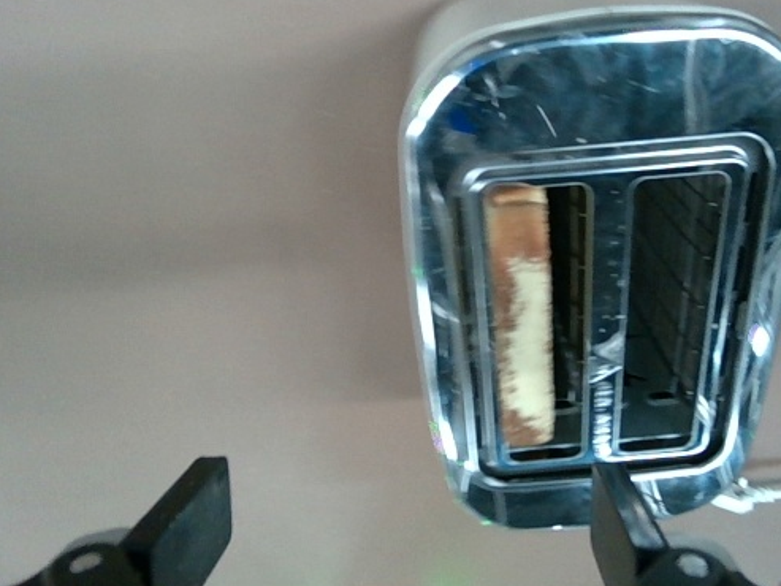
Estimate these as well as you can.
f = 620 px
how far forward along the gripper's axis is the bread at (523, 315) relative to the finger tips 0.088 metres or so.
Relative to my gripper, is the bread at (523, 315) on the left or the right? My answer: right.
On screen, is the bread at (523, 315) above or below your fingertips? The bread at (523, 315) appears above the fingertips in the 2D image.
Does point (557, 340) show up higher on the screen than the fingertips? Yes.
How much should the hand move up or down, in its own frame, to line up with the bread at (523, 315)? Go 0.024 metres up.
